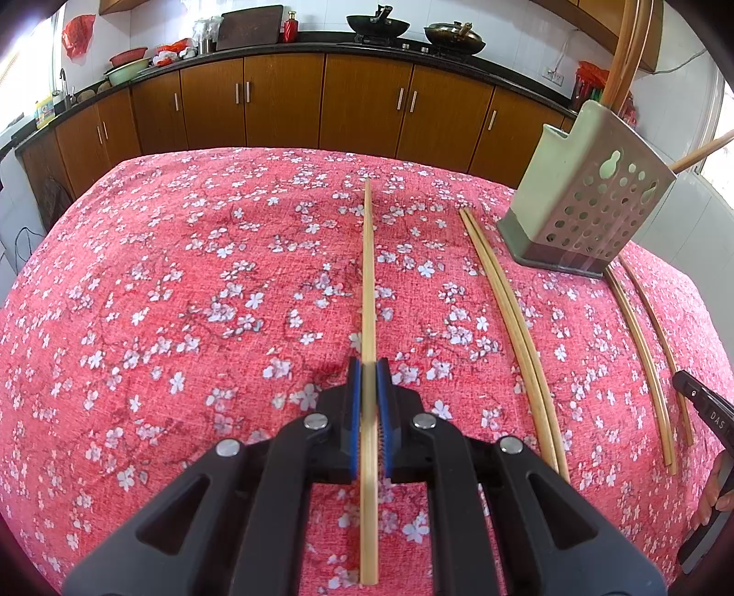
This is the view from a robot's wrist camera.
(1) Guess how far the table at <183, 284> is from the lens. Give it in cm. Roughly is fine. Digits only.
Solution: 14
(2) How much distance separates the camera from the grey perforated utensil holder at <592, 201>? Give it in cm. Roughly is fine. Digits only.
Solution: 15
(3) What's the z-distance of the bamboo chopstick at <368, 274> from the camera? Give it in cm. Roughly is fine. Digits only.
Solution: 16
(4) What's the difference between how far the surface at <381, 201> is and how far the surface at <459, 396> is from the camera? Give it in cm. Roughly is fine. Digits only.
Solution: 9
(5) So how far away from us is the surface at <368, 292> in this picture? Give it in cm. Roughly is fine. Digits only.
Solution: 15
